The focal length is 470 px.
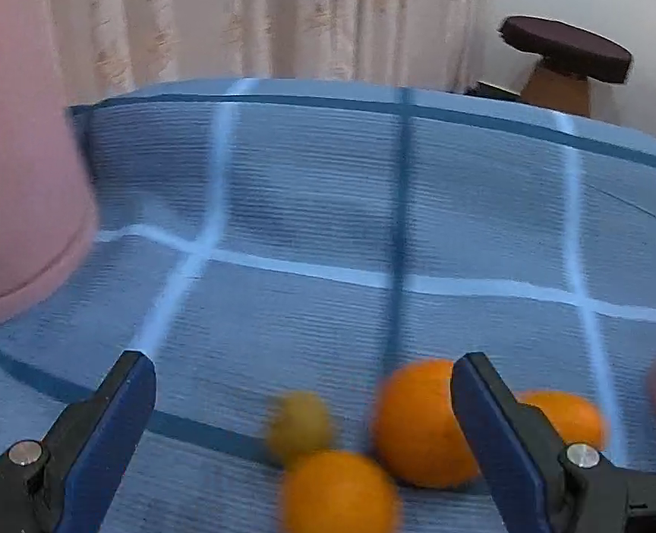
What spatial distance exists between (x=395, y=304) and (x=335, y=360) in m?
0.046

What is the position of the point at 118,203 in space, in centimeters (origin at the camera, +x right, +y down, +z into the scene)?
(-13.1, -3.8, 27.0)

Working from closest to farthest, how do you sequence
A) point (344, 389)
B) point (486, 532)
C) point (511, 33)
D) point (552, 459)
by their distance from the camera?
1. point (552, 459)
2. point (486, 532)
3. point (344, 389)
4. point (511, 33)

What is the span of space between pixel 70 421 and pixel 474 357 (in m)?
0.093

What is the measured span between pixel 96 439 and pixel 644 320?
0.264 meters

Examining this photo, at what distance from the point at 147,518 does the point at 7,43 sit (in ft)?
0.657

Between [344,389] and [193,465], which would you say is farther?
[344,389]

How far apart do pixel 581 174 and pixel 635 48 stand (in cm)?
235.5

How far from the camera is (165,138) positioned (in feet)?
0.868

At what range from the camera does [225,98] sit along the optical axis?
0.880 feet

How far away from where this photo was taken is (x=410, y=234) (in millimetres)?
246

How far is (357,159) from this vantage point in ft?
0.839

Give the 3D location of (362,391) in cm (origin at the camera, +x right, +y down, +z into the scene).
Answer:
(1.5, 5.2, 18.8)

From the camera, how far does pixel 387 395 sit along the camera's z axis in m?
0.156

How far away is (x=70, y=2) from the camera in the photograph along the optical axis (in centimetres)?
67.9

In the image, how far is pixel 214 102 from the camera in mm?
265

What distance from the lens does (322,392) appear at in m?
0.186

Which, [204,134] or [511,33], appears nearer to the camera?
[204,134]

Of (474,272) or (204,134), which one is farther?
(204,134)

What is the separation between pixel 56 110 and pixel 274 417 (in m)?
0.186

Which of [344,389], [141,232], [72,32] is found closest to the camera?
[344,389]

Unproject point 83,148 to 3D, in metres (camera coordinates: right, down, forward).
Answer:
(-0.165, -0.078, 0.278)

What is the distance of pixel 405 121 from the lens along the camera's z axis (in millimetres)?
258
